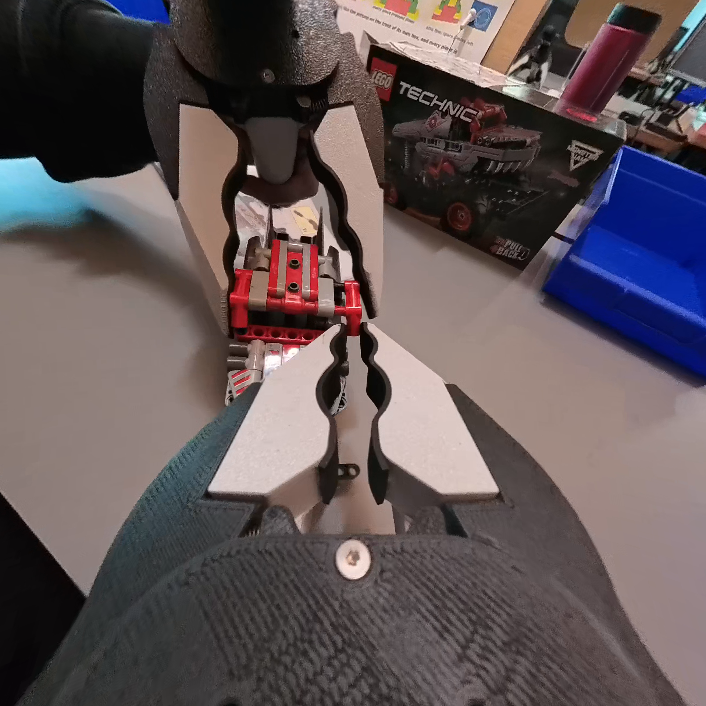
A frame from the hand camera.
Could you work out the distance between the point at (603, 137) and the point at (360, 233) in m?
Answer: About 0.28m, straight-line.
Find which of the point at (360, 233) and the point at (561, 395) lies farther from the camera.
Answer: The point at (561, 395) is further away.
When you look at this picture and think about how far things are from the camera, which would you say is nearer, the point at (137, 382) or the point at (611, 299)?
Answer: The nearer one is the point at (137, 382).
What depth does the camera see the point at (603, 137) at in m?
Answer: Its depth is about 0.26m.
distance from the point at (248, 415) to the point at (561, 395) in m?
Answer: 0.27m or so.
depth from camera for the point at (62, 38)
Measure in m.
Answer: Somewhere near 0.18m.
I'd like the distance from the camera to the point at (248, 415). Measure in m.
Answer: About 0.08m.
